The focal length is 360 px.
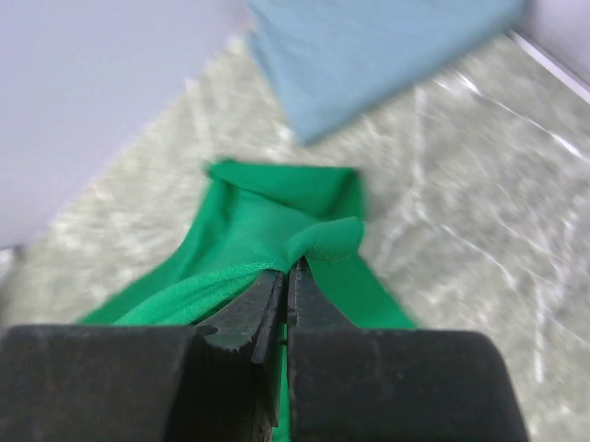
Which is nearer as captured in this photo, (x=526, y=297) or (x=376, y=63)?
(x=526, y=297)

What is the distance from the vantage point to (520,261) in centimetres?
33.5

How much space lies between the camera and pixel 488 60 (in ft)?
1.245

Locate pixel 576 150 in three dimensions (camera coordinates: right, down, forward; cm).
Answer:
(25.4, -6.4, 33.2)

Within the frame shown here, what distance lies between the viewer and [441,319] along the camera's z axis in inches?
13.98

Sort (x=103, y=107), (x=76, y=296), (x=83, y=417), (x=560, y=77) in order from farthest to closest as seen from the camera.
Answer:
(x=76, y=296) → (x=103, y=107) → (x=560, y=77) → (x=83, y=417)

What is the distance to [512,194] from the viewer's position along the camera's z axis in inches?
13.70

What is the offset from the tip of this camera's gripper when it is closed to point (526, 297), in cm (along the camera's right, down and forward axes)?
(21.0, 5.3, 17.9)

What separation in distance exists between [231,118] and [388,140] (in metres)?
0.229

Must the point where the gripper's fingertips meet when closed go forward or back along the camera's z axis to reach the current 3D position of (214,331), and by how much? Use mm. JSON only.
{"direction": "back", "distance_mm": 76}

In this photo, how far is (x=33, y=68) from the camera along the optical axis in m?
0.444

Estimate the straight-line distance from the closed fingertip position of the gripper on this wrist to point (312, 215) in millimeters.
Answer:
271

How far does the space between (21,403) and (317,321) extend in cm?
5.8

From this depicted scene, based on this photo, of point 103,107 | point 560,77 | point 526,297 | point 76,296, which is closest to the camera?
point 526,297

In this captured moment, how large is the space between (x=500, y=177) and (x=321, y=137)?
19.9 centimetres

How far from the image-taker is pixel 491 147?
363 mm

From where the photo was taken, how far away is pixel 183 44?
0.512 metres

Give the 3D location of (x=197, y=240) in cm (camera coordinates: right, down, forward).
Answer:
(-13.9, 2.9, 48.1)

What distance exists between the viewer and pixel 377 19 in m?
0.412

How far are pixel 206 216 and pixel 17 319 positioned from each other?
0.450 meters

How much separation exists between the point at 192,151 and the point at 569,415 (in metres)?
0.524

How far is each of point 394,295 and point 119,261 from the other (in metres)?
0.420

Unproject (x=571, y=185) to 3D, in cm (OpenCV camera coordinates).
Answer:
(24.6, -3.1, 32.9)

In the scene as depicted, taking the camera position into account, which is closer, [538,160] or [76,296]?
[538,160]

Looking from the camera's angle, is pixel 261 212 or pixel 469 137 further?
pixel 261 212

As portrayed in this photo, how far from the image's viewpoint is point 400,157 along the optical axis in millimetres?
401

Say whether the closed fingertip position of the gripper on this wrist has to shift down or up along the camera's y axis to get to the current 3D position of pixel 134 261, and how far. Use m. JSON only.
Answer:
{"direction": "down", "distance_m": 0.046}
